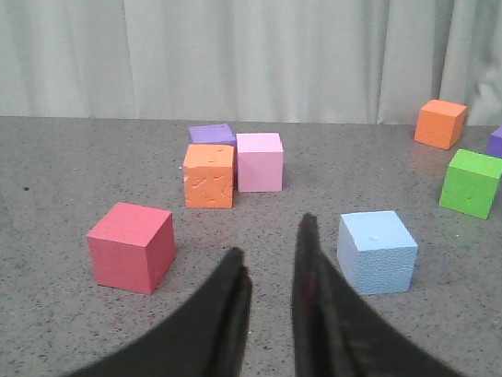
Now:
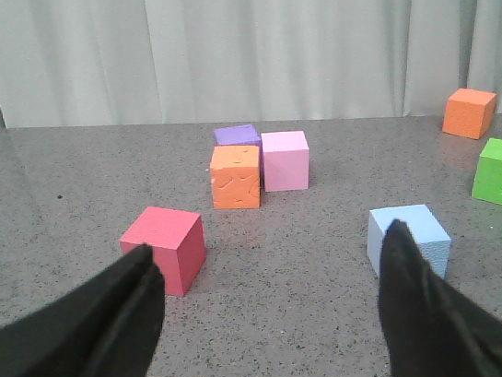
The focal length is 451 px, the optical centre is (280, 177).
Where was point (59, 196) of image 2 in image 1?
[25, 188]
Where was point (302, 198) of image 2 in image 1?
[275, 200]
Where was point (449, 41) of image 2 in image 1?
[424, 53]
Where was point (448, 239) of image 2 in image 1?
[415, 245]
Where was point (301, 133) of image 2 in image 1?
[276, 135]
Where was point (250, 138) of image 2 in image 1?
[225, 138]
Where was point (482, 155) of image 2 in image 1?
[451, 165]
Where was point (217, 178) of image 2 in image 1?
[190, 176]
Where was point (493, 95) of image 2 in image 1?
[463, 107]
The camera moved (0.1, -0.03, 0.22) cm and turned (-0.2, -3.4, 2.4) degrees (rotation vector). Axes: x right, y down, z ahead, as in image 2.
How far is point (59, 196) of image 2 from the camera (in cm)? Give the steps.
In image 1: (25, 188)
Lens distortion: small
Corrected for the turn = (25, 188) rotated by (0.2, 3.4, -2.4) degrees = (60, 196)
Disparity in x = 60 - 59 = 1 px, too small to triangulate
Depth by eye: about 62.5 cm
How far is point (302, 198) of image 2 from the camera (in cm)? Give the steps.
In image 1: (275, 200)
Lens distortion: small
Corrected for the turn = (275, 200) rotated by (0.2, 3.4, -2.4) degrees = (303, 198)
Disparity in x = 303 - 302 = 1 px, too small to triangulate
Depth by eye: about 60.0 cm
